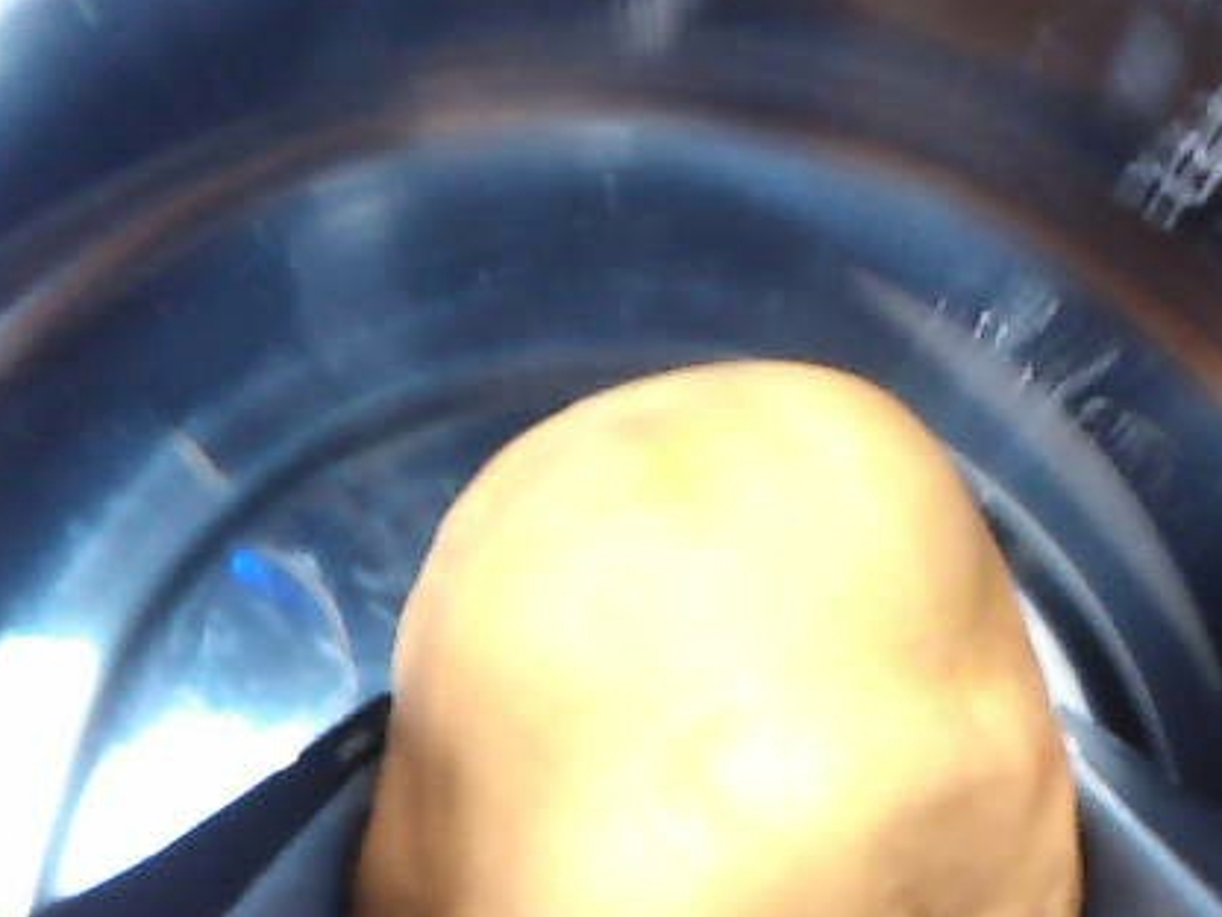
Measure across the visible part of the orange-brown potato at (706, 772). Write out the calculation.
Physical size ≈ 5.2 cm
Edges: (380, 772), (1067, 772)
Size in the image = 1067 - 380 = 687 px
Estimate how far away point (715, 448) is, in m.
0.10
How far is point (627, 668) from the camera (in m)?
0.09
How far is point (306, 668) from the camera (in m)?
0.18
